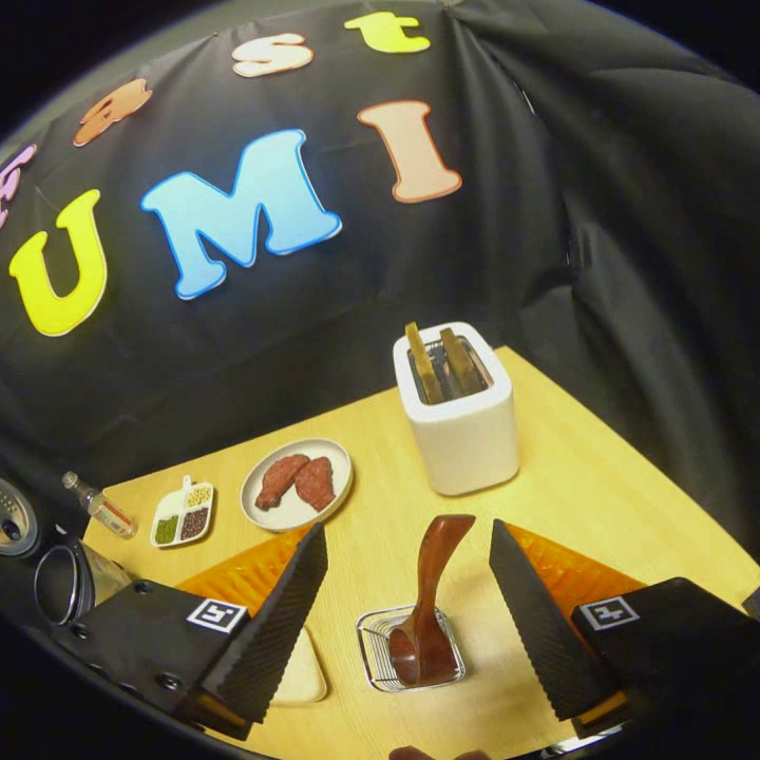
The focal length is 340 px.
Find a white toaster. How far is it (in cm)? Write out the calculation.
Location: (463, 422)
Opposite edges: (409, 421), (513, 393)
Size in the image = √((513 - 409)² + (421 - 393)²) = 108 px
Physical size ≈ 11.1 cm
Distance = focal length × physical size / size in the image = 340 × 11.1 / 108 = 34.9 cm
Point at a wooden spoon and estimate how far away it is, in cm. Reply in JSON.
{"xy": [429, 576], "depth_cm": 19.7}
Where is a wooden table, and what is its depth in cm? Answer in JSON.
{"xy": [575, 485], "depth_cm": 37.2}
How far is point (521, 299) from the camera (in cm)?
75.4
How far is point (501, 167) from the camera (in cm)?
58.5
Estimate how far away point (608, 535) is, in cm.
29.7
